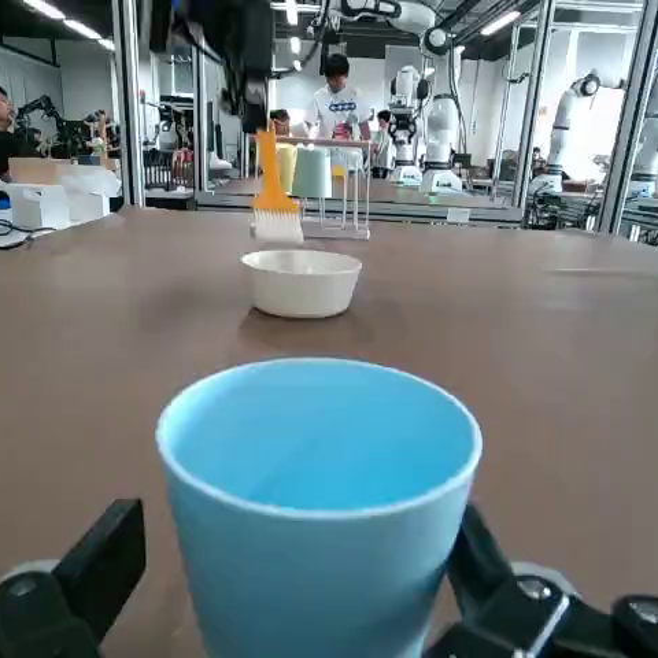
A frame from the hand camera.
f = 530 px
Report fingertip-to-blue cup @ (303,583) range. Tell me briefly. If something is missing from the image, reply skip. 5.4 cm in a straight line.
